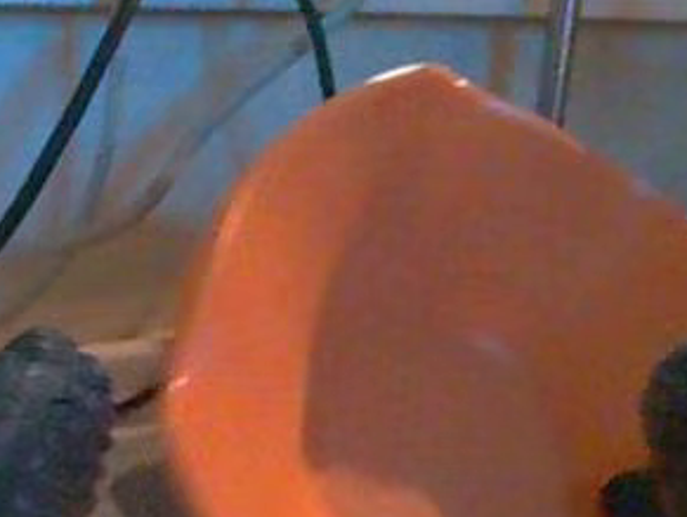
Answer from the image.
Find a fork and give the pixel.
not in frame

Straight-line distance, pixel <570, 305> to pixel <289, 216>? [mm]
104

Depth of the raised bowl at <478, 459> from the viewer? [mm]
273

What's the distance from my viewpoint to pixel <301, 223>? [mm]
242

